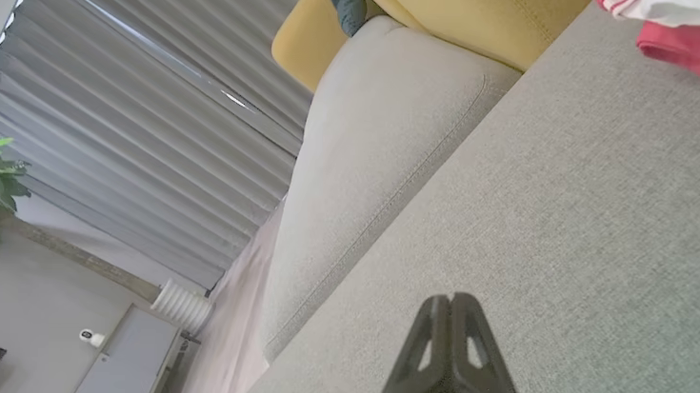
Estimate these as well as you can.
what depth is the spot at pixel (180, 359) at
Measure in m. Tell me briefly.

Close to 3.40 m.

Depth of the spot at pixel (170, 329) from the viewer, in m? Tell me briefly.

Looks like 3.33 m.

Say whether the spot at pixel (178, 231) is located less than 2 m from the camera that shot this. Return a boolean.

false

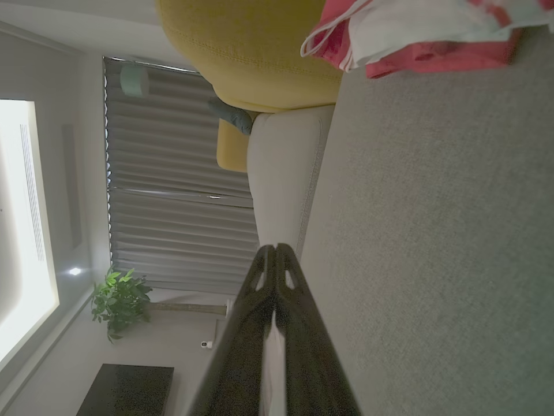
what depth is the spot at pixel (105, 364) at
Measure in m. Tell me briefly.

Close to 2.78 m.

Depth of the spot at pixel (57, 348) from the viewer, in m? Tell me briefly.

Looks like 2.90 m.

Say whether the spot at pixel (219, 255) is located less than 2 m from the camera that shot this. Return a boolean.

false

